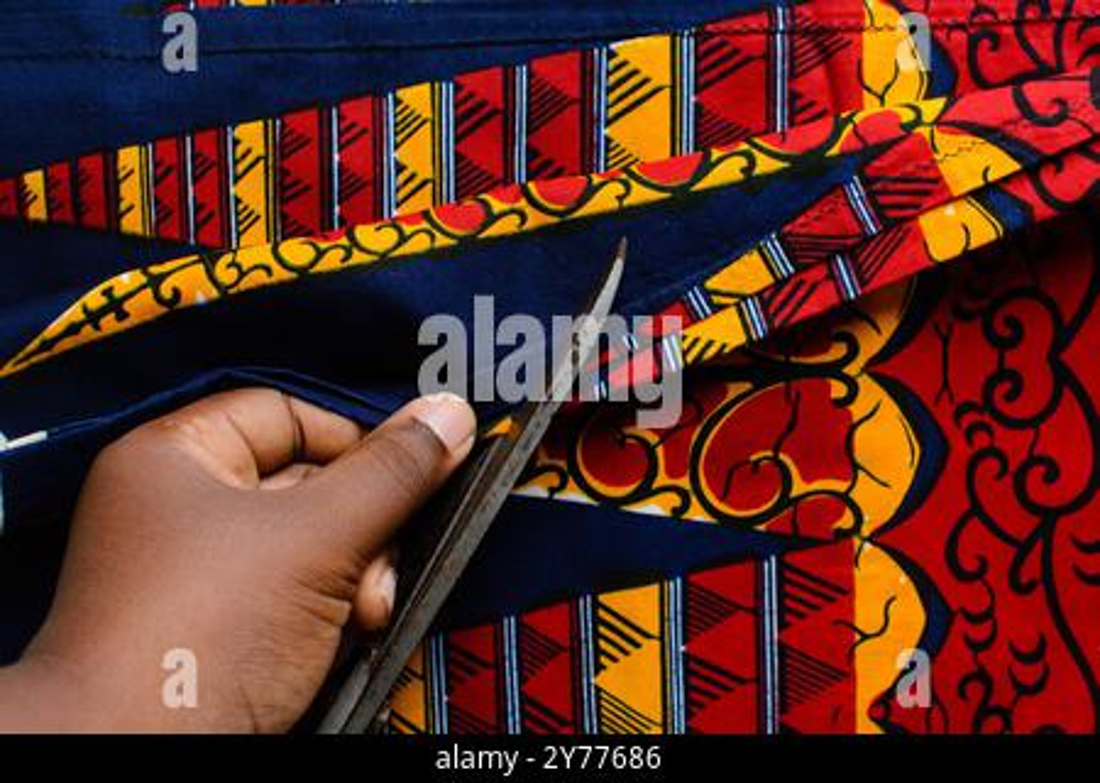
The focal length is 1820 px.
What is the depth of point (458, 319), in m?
0.48
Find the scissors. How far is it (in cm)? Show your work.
Pixel: (460, 529)
Endpoints: (338, 730), (622, 245)
Span in pixels = sqrt((622 - 338)**2 + (730 - 245)**2) = 562 px
True span ~ 14.5 cm
Distance from the camera = focal length * true span / span in pixels = 1820 * 14.5 / 562 = 47.0 cm
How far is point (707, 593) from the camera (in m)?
0.50
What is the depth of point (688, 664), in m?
0.50
